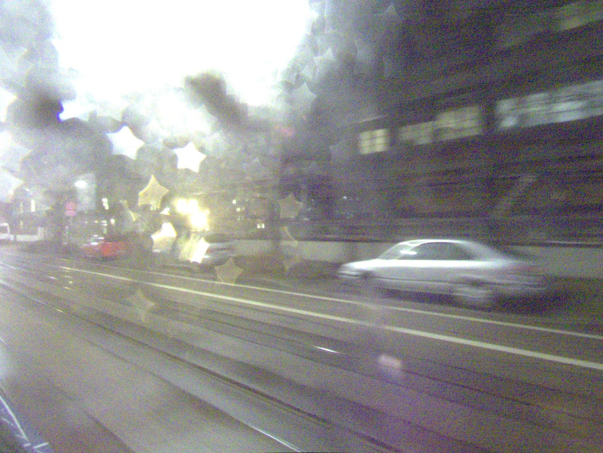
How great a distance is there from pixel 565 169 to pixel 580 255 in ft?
27.2

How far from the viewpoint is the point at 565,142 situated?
58.6ft

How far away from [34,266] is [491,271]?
18170mm

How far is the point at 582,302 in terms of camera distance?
7259 mm

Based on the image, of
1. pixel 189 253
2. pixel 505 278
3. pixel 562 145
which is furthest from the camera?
pixel 562 145

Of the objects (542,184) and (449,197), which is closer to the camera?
(542,184)

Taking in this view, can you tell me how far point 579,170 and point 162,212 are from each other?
60719 millimetres

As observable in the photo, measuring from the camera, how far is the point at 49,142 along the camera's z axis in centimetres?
2902

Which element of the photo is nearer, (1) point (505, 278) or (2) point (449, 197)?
(1) point (505, 278)

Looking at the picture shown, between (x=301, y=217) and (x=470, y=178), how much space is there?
10.1m

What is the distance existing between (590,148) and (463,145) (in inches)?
221

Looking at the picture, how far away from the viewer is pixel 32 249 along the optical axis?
29.9 m

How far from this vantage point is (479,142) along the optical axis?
1956cm

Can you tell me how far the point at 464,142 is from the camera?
19705 mm

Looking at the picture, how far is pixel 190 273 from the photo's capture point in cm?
1470

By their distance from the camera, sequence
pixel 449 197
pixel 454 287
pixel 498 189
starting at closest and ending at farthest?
pixel 454 287 < pixel 498 189 < pixel 449 197

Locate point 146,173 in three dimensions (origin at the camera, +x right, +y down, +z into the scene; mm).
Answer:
(-7625, -2532, 18659)

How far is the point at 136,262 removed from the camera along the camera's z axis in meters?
18.3

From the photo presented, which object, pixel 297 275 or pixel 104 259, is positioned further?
pixel 104 259

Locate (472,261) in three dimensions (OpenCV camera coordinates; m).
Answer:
(3.48, 0.70, 7.57)

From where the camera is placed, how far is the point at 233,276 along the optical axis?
42.4ft

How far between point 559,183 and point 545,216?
164cm

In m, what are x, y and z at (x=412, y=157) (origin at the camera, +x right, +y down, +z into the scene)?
(6.89, -4.13, 23.19)
